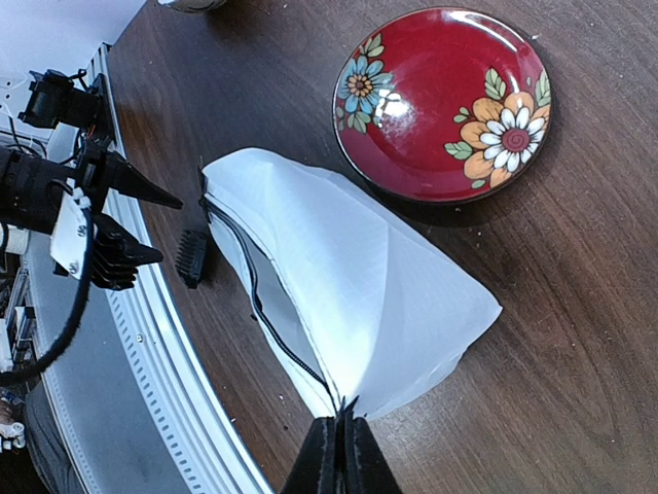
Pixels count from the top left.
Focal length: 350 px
[request] Quick one: the white zip pouch at pixel [339, 268] or the red flowered plate at pixel [442, 103], which is farther out from the camera?
[reply] the red flowered plate
[request] What's the z-distance of the point at [88, 464] from the camera?
[reply] 44.6 centimeters
[request] Estimate the distance between the camera and the point at [387, 379].
[reply] 10.3 centimeters
[request] farther from camera: the point at [584, 392] than the point at [470, 447]?
[reply] nope
